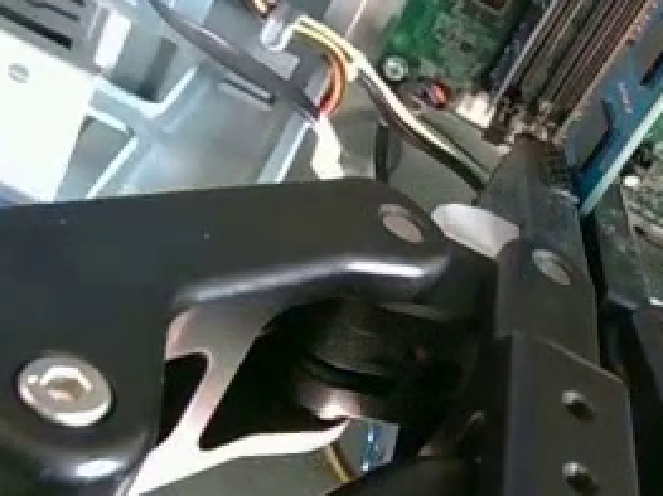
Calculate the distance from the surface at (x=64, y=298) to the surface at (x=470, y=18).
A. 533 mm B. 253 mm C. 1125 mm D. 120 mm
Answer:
B
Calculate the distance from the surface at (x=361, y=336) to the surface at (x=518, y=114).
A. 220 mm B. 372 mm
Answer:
A
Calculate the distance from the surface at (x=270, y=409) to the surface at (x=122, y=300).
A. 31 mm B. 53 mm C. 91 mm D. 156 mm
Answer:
A
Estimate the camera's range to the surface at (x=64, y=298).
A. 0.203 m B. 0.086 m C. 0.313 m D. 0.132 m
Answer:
B
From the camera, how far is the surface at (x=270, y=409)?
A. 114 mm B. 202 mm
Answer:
A
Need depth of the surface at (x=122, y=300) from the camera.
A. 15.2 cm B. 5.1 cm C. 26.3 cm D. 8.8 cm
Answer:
D
